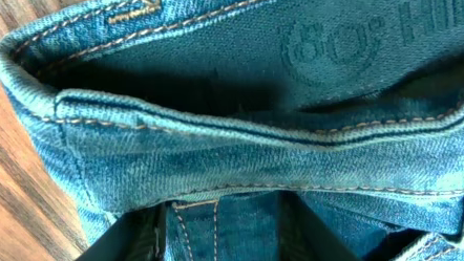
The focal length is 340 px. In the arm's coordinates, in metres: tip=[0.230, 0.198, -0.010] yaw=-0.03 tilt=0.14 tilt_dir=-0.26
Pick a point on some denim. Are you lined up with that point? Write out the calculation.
Denim: pixel (323, 71)
Spot straight below the gripper: (220, 204)
Gap right in the image ≈ 0.024 m
Gap up in the image ≈ 0.040 m
Image right, in the arm's axes = (cos(yaw), sin(yaw)) = (cos(-0.03), sin(-0.03)) = (1.000, -0.030)
Image up, in the arm's axes = (-sin(yaw), cos(yaw)) = (0.030, 1.000)
Move = gap right × image right + gap up × image up = 0.024 × (1.000, -0.030) + 0.040 × (0.030, 1.000) = (0.025, 0.039) m
Goal = tip + move = (0.230, 0.198) + (0.025, 0.039) = (0.255, 0.237) m
Distance to move = √(0.025² + 0.039²) = 0.046 m
Lined up (within 0.02 m)? 0.046 ≥ 0.02, so no
